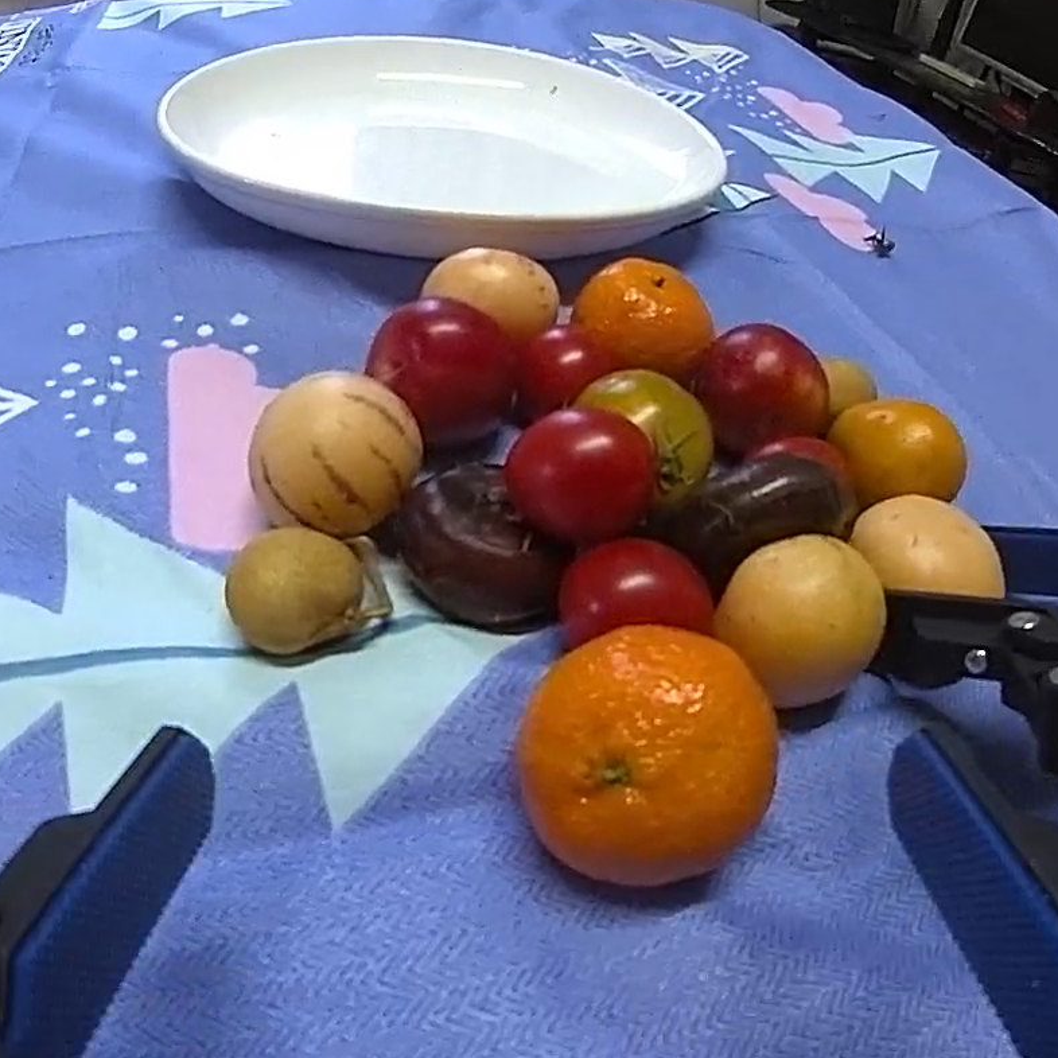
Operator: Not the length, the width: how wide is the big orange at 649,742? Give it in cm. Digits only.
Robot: 4.4
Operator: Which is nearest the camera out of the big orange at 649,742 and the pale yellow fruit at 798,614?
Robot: big orange
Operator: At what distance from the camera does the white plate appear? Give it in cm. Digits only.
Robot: 36.8
